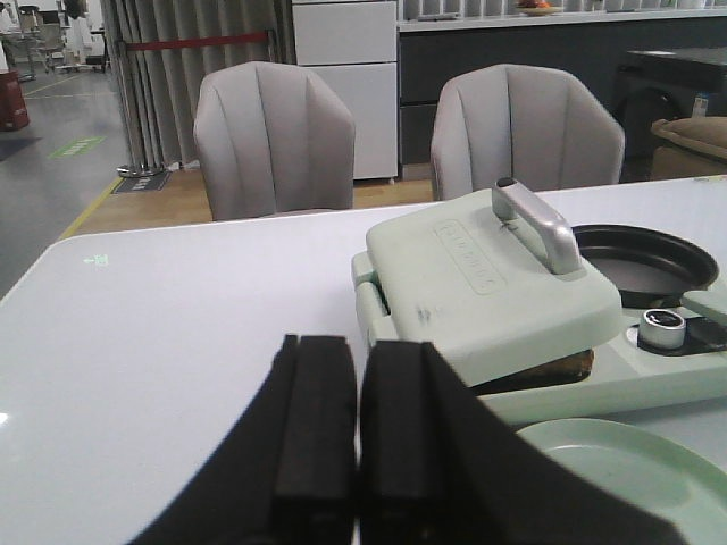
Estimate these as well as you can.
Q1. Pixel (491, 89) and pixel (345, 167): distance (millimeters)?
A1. 513 mm.

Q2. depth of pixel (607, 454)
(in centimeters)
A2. 42.4 cm.

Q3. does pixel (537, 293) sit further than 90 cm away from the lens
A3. No.

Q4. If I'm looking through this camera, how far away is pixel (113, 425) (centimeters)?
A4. 49.1 cm.

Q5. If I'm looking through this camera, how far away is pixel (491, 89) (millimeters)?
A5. 1432 mm.

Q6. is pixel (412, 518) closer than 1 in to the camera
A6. No.

